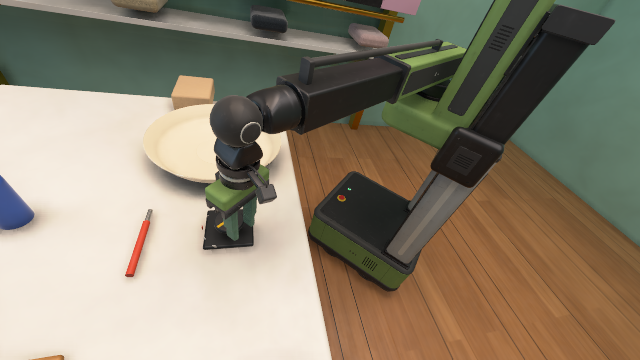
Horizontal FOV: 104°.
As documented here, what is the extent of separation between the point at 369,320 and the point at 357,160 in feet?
4.148

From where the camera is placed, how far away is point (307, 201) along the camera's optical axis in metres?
1.713

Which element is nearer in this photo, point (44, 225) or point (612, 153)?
point (44, 225)

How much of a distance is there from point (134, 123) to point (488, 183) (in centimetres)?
261.2

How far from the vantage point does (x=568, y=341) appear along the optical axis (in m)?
1.358

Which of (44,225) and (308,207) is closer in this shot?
(44,225)

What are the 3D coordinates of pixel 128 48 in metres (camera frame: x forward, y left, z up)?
(1.753, 1.329, 0.913)

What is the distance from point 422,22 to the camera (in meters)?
2.036

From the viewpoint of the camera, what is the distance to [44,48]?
1.659 metres

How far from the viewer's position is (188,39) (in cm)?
178.9

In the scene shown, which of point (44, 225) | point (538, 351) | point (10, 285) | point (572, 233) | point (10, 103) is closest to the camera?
point (10, 285)

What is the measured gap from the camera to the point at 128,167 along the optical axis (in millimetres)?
652

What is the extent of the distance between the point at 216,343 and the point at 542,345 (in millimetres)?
1706

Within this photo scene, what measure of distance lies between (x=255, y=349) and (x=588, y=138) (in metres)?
3.345

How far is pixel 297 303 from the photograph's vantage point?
0.492 m

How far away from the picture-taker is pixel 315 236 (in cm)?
140.0

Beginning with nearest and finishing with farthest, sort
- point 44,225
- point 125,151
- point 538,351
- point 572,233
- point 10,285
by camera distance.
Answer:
1. point 10,285
2. point 44,225
3. point 125,151
4. point 538,351
5. point 572,233

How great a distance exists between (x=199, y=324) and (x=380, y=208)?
1.128 m

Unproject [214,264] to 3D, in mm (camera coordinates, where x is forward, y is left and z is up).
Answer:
(515, 215, -172)

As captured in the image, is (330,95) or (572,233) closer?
(330,95)

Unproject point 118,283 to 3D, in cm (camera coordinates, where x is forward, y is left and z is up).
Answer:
(45.6, 36.4, -18.7)

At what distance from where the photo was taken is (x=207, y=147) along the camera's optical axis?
0.756 m

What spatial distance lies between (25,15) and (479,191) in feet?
11.201
